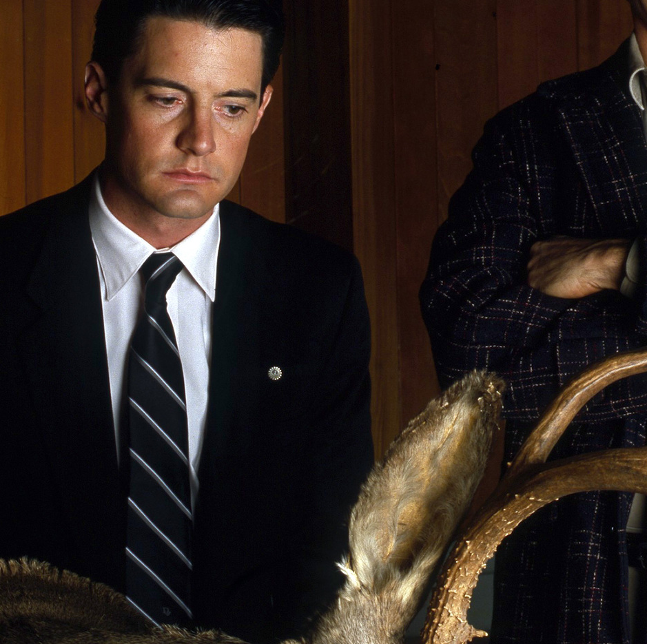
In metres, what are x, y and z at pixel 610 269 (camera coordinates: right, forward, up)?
(0.35, 1.59, 0.06)

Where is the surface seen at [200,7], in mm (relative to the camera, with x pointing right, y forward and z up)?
(-136, 1465, 349)

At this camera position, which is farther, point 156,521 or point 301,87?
point 301,87

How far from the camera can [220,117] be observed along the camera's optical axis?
1.45 m

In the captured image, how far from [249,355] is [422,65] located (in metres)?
2.19

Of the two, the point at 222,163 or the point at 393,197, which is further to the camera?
the point at 393,197

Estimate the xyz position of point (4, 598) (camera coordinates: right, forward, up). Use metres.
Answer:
(-0.30, 1.22, -0.26)

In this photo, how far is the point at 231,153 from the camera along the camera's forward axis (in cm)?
146

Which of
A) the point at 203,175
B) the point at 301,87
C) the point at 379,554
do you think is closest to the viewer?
the point at 379,554

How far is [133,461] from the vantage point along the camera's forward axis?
148 cm

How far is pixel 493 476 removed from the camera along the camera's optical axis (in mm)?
3341

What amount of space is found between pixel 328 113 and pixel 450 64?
40 centimetres

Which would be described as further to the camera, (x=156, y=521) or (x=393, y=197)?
(x=393, y=197)

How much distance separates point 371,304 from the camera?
3529mm

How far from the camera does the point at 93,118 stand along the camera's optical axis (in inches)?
131

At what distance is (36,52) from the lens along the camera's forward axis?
331 centimetres

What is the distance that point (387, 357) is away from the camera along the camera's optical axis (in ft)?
11.7

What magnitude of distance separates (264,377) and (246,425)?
0.07 metres

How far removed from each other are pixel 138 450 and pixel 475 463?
1.69 ft

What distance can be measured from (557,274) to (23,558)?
0.74 m

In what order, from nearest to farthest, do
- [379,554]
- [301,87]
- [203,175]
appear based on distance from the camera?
[379,554]
[203,175]
[301,87]

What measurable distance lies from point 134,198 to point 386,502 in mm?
620

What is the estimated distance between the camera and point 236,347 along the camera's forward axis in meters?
1.58
